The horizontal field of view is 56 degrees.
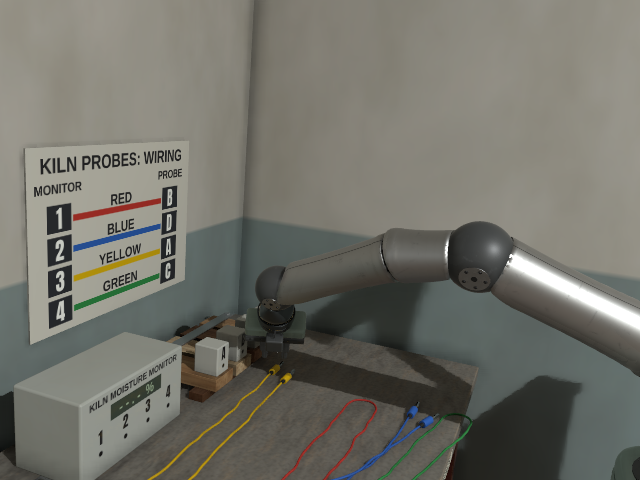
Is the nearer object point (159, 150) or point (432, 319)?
point (159, 150)

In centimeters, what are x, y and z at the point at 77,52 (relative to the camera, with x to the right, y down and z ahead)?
(-37.4, -28.9, 93.8)

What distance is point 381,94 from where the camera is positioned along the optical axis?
1353 mm

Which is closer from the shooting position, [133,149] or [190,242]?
[133,149]

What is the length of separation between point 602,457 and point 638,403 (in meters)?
0.15

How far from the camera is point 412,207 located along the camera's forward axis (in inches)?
54.06

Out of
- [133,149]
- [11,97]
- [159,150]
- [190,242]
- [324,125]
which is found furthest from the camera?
[324,125]

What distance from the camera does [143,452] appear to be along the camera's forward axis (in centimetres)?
93.9

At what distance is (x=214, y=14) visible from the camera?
4.186 ft

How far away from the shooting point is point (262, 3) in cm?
141.6

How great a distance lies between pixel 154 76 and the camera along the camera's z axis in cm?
112.2

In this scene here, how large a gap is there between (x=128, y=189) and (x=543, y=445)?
41.09 inches

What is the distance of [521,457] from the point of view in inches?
54.51

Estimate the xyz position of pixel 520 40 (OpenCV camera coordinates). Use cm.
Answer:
(40.6, -40.4, 123.1)

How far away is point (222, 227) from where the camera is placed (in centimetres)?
144.7

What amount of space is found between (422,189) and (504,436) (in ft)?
1.95

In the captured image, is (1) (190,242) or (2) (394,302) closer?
(1) (190,242)

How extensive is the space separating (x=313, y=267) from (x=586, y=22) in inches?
29.12

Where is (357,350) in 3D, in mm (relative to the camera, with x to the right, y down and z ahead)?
(86, 254, 1398)

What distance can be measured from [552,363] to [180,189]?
0.88 metres

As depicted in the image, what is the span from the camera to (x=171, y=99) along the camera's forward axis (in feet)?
3.88

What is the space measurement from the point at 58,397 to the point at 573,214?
1.01 m

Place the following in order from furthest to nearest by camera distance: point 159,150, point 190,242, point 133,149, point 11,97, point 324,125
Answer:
point 324,125 > point 190,242 > point 159,150 > point 133,149 > point 11,97
